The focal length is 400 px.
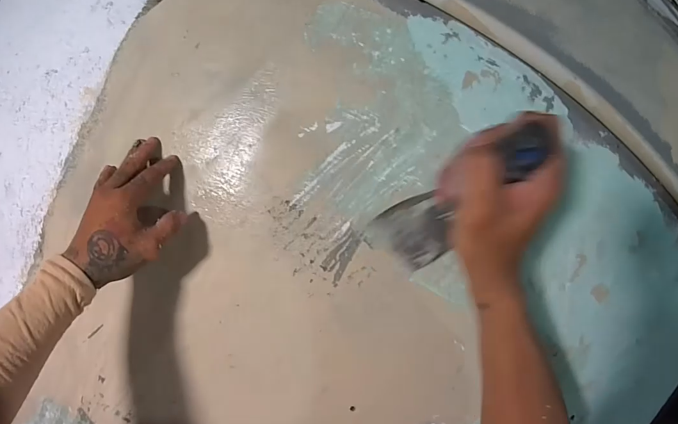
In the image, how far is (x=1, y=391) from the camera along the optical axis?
196 mm

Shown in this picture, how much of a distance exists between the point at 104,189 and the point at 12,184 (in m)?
0.274

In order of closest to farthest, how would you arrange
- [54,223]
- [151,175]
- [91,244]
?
[91,244] < [151,175] < [54,223]

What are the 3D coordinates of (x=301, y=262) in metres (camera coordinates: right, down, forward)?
(-0.037, 0.050, 0.390)

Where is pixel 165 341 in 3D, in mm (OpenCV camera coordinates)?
(-199, 156, 417)

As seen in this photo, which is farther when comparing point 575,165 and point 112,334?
point 112,334

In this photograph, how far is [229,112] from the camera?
38.5cm

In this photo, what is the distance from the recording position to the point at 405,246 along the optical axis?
36.6 cm

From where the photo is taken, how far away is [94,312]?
0.425 metres

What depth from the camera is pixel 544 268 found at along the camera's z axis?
1.215 feet

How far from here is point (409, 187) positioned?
0.374 m

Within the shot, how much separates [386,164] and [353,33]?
0.134m

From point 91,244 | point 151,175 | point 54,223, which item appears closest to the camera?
point 91,244

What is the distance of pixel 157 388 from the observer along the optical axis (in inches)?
16.72

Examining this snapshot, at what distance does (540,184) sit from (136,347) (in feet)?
1.518

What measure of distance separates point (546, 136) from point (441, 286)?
0.646 feet

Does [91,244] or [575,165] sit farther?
[575,165]

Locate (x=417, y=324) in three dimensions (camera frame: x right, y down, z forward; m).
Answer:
(0.083, 0.112, 0.387)

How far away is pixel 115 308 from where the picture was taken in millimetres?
422

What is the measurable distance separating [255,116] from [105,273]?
0.211m

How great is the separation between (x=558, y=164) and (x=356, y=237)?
0.208 metres

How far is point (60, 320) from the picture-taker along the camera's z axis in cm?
26.2
